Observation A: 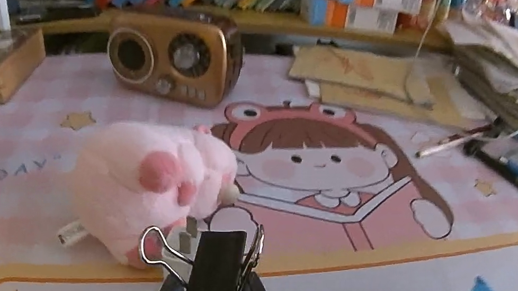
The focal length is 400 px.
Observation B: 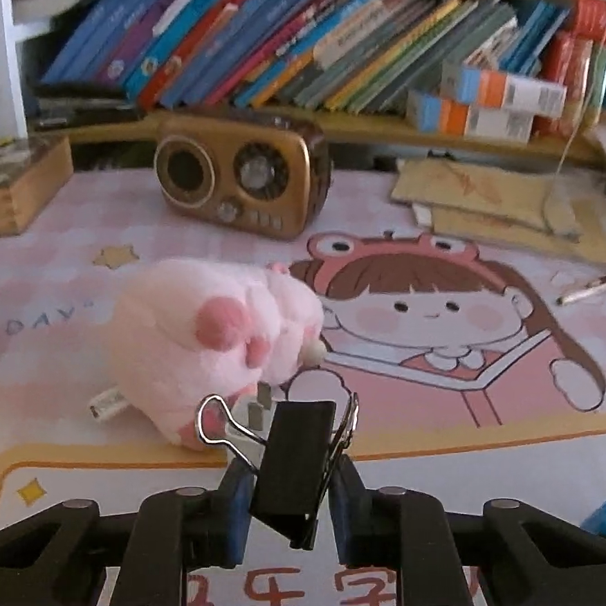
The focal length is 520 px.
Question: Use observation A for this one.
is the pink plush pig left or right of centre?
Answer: Left.

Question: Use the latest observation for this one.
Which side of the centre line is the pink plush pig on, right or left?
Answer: Left.

